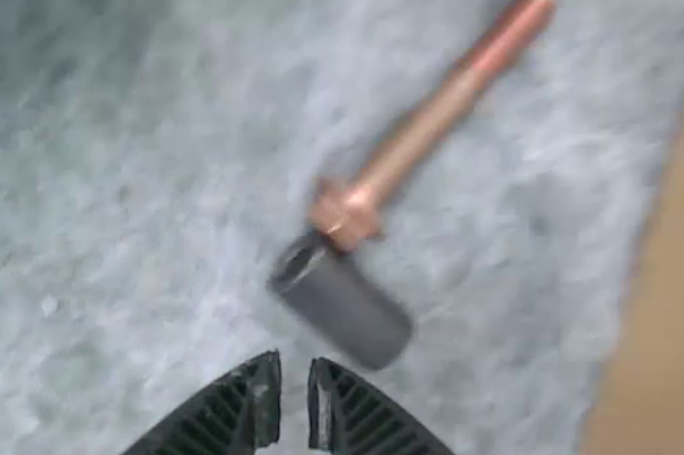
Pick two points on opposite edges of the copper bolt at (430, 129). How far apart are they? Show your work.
Actual size ≈ 8.1 cm
Edges: (323, 232), (550, 17)
Size in pixels = √((550 − 323)² + (232 − 17)²) = 313 px
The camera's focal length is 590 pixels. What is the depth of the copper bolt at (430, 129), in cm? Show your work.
Distance from the camera = focal length × actual size / size in pixels = 590 × 8.1 / 313 = 15.3 cm
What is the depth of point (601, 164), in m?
0.170
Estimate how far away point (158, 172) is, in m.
0.137
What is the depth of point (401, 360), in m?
0.165
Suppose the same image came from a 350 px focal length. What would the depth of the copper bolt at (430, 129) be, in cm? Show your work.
Distance from the camera = focal length × actual size / size in pixels = 350 × 8.1 / 313 = 9.1 cm
